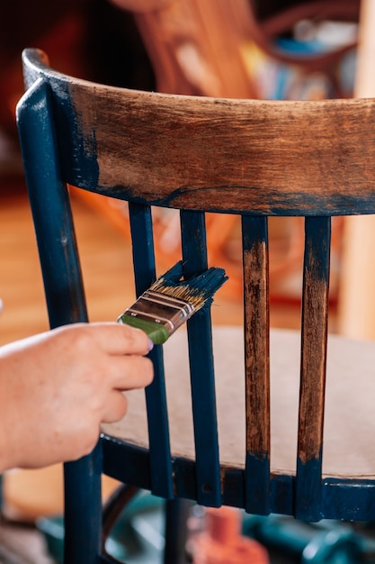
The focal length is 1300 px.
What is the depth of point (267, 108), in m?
1.181
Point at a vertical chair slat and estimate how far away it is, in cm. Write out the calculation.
Position in the image: (312, 368)
Edges: (309, 520), (317, 217)
Span in pixels = sqrt((317 - 309)^2 + (520 - 217)^2) = 303 px
True span ≈ 29.9 cm
Depth = focal length * true span / span in pixels = 1300 * 29.9 / 303 = 128.3 cm
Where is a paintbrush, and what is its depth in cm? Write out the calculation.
Position in the image: (172, 302)
Edges: (132, 326), (223, 270)
Span in pixels = sqrt((223 - 132)^2 + (326 - 270)^2) = 107 px
True span ≈ 10.3 cm
Depth = focal length * true span / span in pixels = 1300 * 10.3 / 107 = 125.1 cm
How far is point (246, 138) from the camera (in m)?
1.195
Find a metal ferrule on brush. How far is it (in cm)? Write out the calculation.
Position in the image: (161, 310)
Edges: (129, 307), (191, 314)
Span in pixels = sqrt((191 - 129)^2 + (314 - 307)^2) = 62 px
True span ≈ 6.1 cm
Depth = focal length * true span / span in pixels = 1300 * 6.1 / 62 = 127.9 cm
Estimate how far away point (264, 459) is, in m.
1.359
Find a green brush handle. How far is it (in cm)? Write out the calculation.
Position in the image: (147, 327)
Edges: (120, 315), (167, 338)
Span in pixels = sqrt((167 - 120)^2 + (338 - 315)^2) = 52 px
True span ≈ 4.9 cm
Depth = focal length * true span / span in pixels = 1300 * 4.9 / 52 = 122.5 cm
